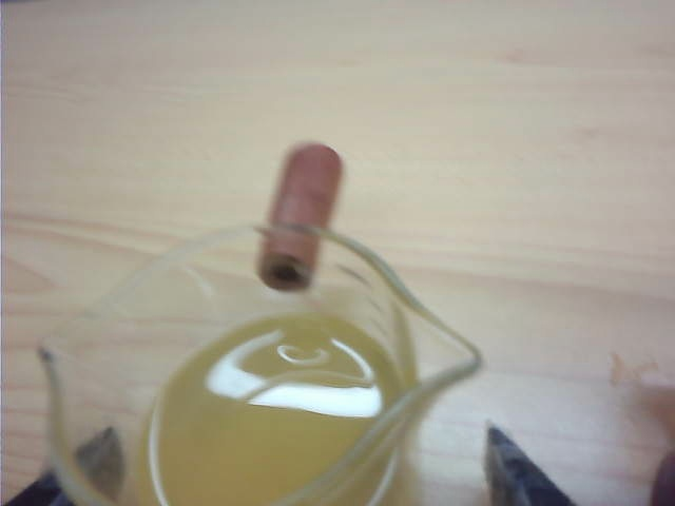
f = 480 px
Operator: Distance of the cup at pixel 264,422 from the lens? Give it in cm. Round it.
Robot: 14 cm.
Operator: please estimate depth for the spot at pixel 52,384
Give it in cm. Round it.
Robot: 14 cm.
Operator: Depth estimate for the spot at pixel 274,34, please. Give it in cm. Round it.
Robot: 34 cm.
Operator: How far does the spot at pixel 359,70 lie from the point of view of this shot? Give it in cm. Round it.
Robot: 28 cm.
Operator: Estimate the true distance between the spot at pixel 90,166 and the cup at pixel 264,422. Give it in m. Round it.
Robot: 0.17 m.
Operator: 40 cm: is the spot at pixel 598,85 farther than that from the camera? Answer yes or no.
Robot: No.
